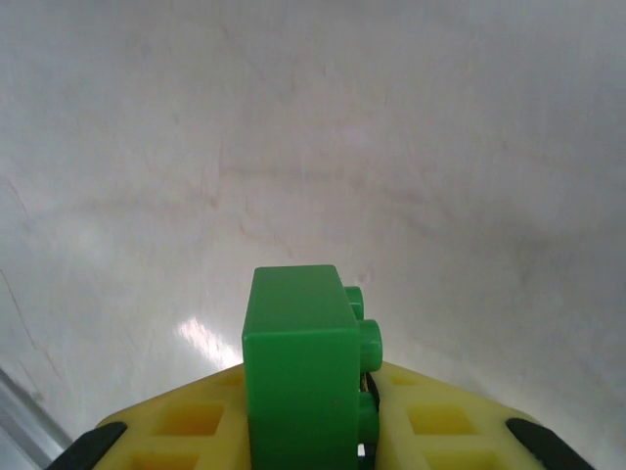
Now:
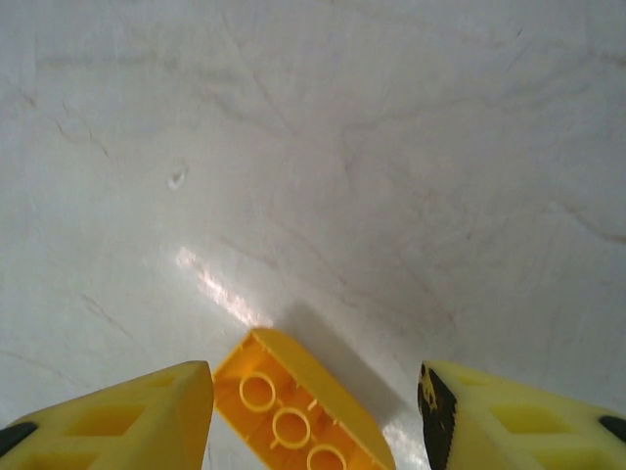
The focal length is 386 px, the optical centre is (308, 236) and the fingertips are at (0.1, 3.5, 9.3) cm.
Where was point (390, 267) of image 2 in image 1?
[565, 363]
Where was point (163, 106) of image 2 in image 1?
[350, 217]
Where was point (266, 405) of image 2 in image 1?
out of view
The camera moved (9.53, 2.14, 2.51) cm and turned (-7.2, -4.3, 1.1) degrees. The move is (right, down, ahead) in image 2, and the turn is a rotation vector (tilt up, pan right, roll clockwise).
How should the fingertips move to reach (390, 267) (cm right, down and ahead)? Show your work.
In image 1: (565, 363)
Lens distortion: small
With the camera's turn undone = (565, 363) rotated by (7.2, 4.3, -1.1) degrees = (602, 311)
Shift in x = 602 - 390 = 212 px
Pixels from centre = 602 - 308 = 294 px
Depth = (focal length · move right - pixels from centre · move ahead) / shift = (386 · 9.53 - 294 · 2.51) / 212 = (3678.58 - 737.94) / 212 = 2940.64 / 212 = 13.9 cm
Right of the camera = (x - centre x) · depth / focal length = (390 - 308) · 13.9 / 386 = 3.0 cm
Down from the camera = (y - centre y) · depth / focal length = (267 - 236) · 13.9 / 386 = 1.1 cm
Offset = (right, down, depth) - fingertips = (3.0, 1.1, 13.9) - (0.1, 3.5, 9.3) = (2.9, -2.4, 4.6) cm
Between the fingers? no
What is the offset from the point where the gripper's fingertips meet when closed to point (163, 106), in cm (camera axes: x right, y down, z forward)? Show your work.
In image 1: (350, 217)
Lens distortion: small
With the camera's turn undone = (350, 217) rotated by (7.2, 4.3, -1.1) degrees = (380, 166)
Shift in x = 380 - 163 = 217 px
Pixels from centre = 380 - 308 = 72 px
Depth = (focal length · move right - pixels from centre · move ahead) / shift = (386 · 9.53 - 72 · 2.51) / 217 = (3678.58 - 180.72) / 217 = 3497.86 / 217 = 16.1 cm
Right of the camera = (x - centre x) · depth / focal length = (163 - 308) · 16.1 / 386 = -6.0 cm
Down from the camera = (y - centre y) · depth / focal length = (106 - 236) · 16.1 / 386 = -5.4 cm
Offset = (right, down, depth) - fingertips = (-6.0, -5.4, 16.1) - (0.1, 3.5, 9.3) = (-6.1, -8.9, 6.8) cm
Between the fingers? no
